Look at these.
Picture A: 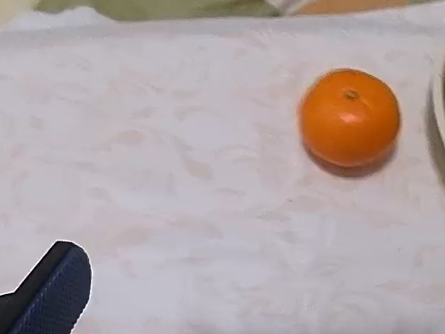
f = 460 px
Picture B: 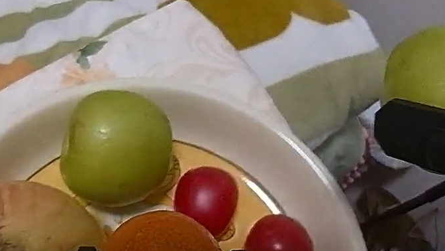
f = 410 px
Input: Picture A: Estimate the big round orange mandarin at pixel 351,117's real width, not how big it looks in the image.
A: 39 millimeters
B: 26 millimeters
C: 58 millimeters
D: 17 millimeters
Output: C
